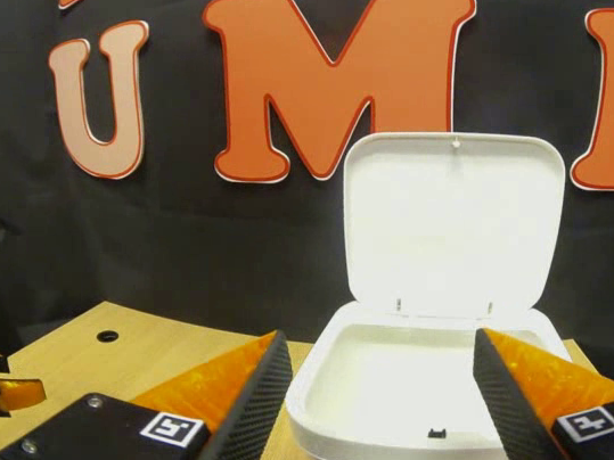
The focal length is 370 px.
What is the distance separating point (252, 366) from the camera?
0.127 m

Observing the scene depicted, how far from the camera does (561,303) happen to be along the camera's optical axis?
488 mm

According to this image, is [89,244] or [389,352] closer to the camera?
[389,352]

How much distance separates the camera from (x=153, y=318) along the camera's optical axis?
76.4 cm

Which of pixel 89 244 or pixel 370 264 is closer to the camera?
pixel 370 264

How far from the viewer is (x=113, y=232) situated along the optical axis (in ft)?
2.197

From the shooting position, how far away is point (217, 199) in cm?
54.3

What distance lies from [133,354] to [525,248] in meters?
0.691

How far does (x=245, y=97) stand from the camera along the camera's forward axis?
0.440 m

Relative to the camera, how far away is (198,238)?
23.58 inches

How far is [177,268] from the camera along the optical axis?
2.166ft

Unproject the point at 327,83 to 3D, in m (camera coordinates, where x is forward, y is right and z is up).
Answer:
(0.403, 0.020, 0.195)

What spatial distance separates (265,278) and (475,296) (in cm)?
37.7

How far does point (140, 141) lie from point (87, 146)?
150mm

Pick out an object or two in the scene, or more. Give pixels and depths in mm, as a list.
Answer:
- bin [396, 445]: 176 mm

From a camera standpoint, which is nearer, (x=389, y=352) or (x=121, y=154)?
(x=389, y=352)

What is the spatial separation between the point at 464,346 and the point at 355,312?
0.110 meters

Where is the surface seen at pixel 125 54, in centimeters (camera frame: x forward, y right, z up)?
(45.5, -29.5, 28.6)
